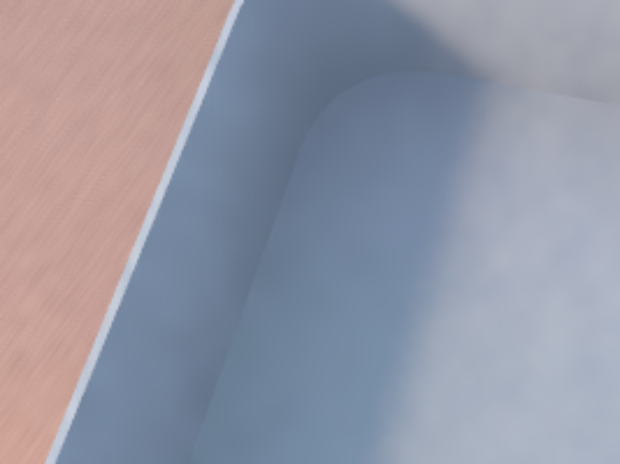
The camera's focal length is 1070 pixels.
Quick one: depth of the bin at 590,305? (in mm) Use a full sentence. The bin at 590,305 is at a depth of 299 millimeters.
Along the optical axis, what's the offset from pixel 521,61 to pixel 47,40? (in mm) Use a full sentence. The additional distance from the camera to pixel 47,40, beyond pixel 521,61, is 62 millimeters.
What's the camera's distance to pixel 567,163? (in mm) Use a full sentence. The picture puts pixel 567,163 at a depth of 318 millimeters.
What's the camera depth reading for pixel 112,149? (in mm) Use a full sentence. The picture puts pixel 112,149 at a depth of 357 millimeters.
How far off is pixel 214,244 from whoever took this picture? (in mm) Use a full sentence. Pixel 214,244 has a depth from the camera of 292 millimeters.
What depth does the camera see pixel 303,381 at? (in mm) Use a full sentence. Looking through the camera, pixel 303,381 is about 309 millimeters away.
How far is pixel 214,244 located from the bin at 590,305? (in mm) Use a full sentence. The distance separating pixel 214,244 and the bin at 590,305 is roughly 107 millimeters.
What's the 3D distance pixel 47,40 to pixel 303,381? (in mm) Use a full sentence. The segment joining pixel 47,40 and pixel 303,381 has a length of 155 millimeters.
